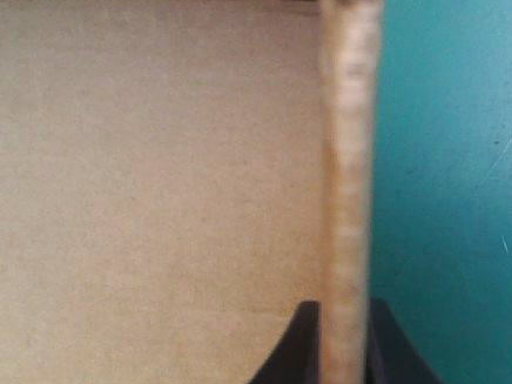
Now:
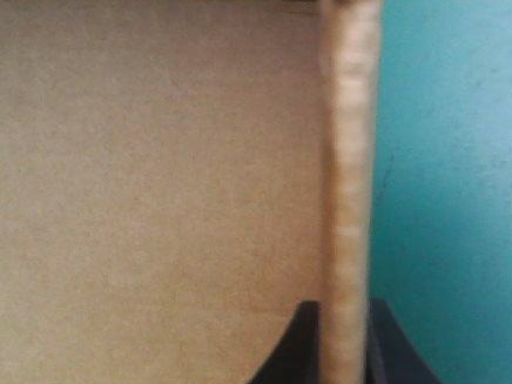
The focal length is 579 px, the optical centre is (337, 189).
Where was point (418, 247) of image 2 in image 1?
[397, 159]
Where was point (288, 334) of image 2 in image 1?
on the gripper
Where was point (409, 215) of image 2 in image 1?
[390, 134]
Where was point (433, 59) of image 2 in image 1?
[412, 3]
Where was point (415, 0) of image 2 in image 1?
out of view
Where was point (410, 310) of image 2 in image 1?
[390, 210]
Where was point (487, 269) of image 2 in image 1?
[451, 174]
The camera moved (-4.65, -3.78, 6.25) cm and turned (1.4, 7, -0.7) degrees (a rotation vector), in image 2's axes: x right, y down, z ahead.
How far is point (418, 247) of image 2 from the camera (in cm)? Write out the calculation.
Same point in image 1: (397, 159)
Lens distortion: small
Without the rotation = (397, 159) rotated by (-1.4, -7, 0.7) degrees = (326, 174)
Disparity in x = 326 - 418 = -92 px
Pixels from centre = 326 - 337 = -11 px
Depth = (focal length * move right - pixels from centre * move ahead) / disparity = (579 * (-4.65) - (-11) * 6.25) / (-92) = (-2692.35 - (-68.75)) / (-92) = -2623.6 / (-92) = 28.5 cm
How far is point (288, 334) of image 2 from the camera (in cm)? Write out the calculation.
Same point in image 1: it moves with the camera, so can't triangulate
Depth by eye: about 10.2 cm
